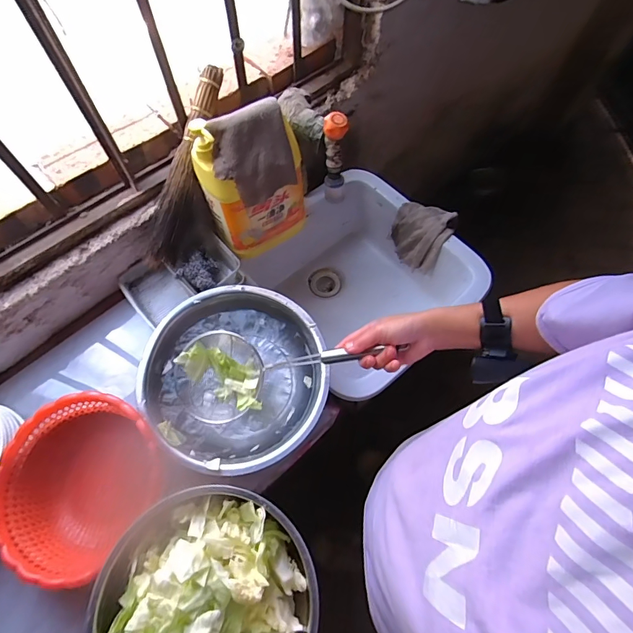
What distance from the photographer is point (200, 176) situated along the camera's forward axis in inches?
28.12

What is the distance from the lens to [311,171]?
3.749ft

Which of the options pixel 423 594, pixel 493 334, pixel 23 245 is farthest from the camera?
pixel 23 245

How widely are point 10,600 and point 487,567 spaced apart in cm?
75.8

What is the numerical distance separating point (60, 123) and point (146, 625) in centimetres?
81.1

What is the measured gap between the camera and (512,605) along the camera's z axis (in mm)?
223

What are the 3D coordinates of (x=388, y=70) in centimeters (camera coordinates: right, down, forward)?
(17.6, -60.6, 99.8)

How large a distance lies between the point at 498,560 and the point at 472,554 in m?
0.021

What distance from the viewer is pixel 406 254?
3.316ft

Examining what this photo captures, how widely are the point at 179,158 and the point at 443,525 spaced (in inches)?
28.82

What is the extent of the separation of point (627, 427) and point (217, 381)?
604 mm

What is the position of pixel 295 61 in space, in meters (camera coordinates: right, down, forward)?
(-0.045, -0.534, 0.849)

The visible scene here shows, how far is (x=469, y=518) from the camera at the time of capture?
0.274m

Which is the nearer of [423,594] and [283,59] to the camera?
[423,594]

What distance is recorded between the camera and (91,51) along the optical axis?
720 millimetres

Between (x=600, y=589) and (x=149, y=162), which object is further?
(x=149, y=162)

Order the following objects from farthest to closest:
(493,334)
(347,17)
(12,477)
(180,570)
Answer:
(347,17), (12,477), (493,334), (180,570)

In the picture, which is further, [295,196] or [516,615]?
[295,196]

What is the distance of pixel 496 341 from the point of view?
0.511 meters

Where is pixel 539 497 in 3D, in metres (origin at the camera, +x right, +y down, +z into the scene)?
(0.133, 0.108, 0.241)

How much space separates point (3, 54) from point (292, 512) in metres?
1.308

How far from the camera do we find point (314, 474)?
135.2cm

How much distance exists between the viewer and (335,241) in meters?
1.129
